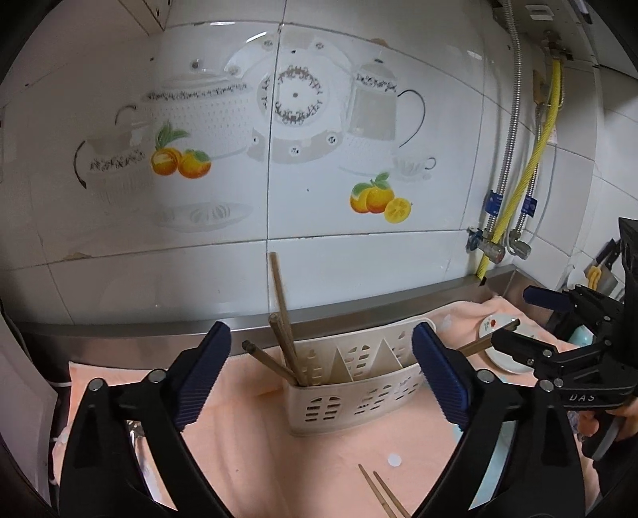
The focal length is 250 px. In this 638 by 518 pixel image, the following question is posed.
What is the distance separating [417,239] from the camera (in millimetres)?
362

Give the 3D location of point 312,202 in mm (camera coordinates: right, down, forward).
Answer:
(-10, -63, 276)

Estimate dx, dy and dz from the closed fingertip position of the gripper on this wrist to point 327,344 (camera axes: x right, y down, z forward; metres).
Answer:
(0.007, 0.062, 0.134)

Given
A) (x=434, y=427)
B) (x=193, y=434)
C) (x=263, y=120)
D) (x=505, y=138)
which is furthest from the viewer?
(x=505, y=138)

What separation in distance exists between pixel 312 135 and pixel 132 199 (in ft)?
0.68

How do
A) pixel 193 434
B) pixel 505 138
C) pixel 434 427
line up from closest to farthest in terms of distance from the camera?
pixel 193 434 → pixel 434 427 → pixel 505 138

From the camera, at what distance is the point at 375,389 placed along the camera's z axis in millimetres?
235

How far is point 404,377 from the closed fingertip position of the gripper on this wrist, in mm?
174

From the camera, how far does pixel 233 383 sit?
0.29 metres

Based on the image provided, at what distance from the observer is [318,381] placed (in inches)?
11.34

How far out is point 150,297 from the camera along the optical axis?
10.08 inches

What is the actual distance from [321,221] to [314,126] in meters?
0.11

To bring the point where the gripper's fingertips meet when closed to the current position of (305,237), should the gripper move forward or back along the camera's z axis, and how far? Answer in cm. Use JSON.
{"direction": "forward", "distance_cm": 16.5}

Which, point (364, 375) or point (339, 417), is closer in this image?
point (339, 417)

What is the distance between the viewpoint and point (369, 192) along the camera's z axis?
29.5cm

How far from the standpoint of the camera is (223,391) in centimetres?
28.3

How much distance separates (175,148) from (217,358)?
0.678 ft

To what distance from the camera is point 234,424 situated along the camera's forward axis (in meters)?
0.27

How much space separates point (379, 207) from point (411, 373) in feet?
0.69

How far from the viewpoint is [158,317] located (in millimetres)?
271

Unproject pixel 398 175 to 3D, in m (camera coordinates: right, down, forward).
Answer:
(0.100, -0.107, 0.296)

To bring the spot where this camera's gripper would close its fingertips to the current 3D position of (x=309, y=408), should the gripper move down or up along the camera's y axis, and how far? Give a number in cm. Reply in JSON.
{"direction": "down", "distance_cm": 12.6}

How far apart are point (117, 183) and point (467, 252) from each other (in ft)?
1.87

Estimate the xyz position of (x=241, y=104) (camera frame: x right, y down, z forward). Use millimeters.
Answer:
(-78, -150, 197)

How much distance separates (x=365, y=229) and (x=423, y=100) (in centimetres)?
19.5

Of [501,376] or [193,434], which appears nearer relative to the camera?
[193,434]

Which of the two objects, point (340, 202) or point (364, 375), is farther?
point (364, 375)
